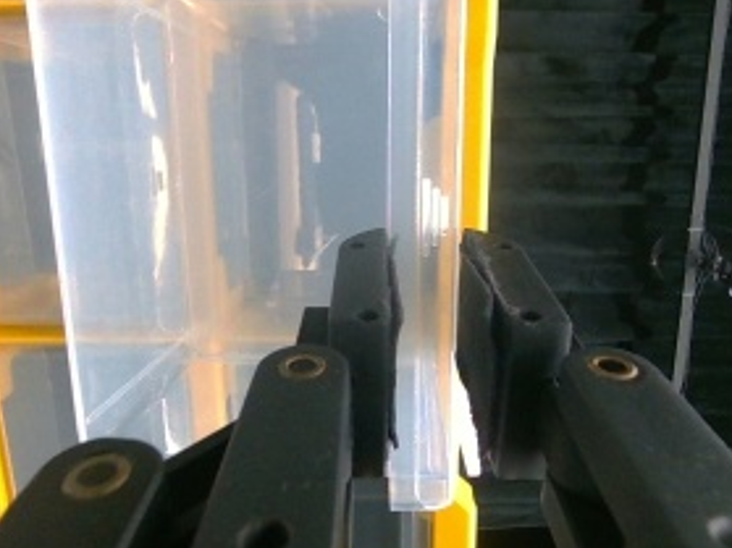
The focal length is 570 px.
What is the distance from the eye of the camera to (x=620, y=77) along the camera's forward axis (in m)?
1.949

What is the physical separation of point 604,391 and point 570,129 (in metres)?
2.096

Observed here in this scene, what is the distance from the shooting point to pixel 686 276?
6.645 feet

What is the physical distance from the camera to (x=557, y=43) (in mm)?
1937

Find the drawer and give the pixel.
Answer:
[421, 213]

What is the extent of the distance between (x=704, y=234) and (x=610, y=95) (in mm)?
595

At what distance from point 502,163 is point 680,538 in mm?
2052

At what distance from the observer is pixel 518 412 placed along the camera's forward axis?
0.082 meters

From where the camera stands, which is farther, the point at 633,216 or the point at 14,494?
the point at 633,216

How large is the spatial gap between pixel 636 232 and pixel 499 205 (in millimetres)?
500

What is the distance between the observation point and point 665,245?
2018 mm

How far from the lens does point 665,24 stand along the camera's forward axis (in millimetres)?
1931

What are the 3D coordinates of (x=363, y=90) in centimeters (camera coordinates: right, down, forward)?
(-0.1, -5.9, 18.3)

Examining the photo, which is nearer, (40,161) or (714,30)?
(40,161)

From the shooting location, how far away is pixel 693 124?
196.1cm

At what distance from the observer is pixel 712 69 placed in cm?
192.8

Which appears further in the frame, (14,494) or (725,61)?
(725,61)

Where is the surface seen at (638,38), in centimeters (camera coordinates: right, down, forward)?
(95.0, -82.2, 193.9)
